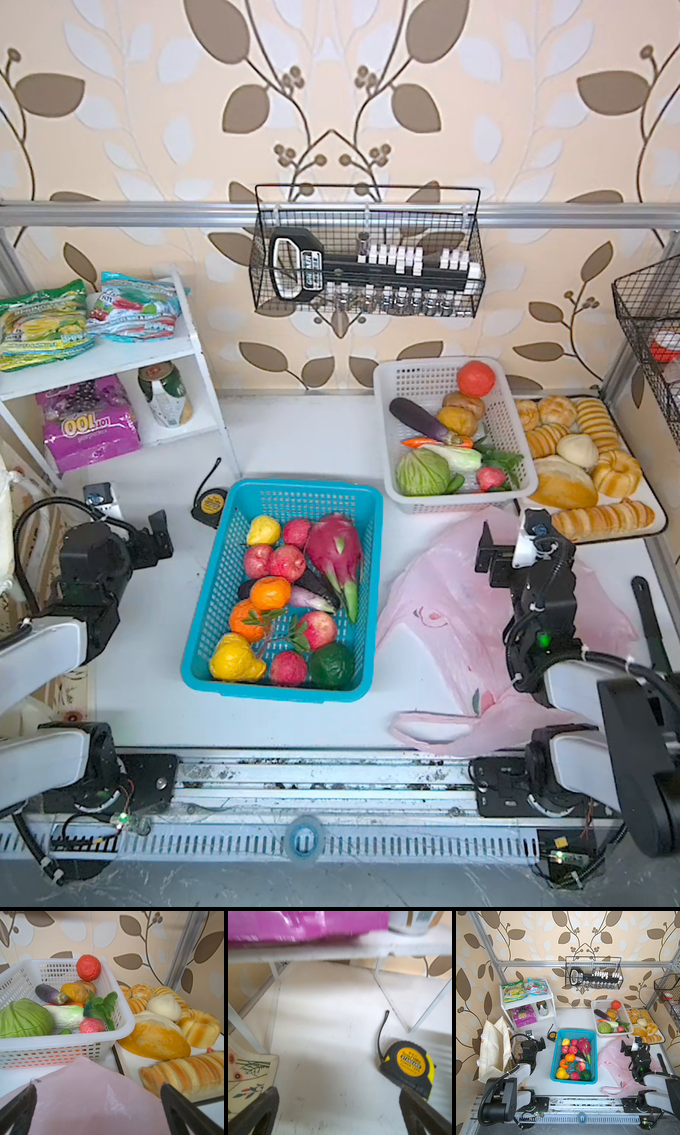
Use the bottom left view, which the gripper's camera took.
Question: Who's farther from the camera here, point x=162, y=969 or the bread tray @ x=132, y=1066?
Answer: Point x=162, y=969

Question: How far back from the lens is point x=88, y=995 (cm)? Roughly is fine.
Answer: 34 centimetres

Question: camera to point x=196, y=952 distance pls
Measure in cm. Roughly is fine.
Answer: 43 centimetres

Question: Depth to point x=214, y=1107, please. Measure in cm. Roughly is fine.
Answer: 21 centimetres

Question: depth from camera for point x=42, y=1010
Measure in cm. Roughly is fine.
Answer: 21 centimetres

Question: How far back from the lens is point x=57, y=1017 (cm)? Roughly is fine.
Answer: 25 centimetres

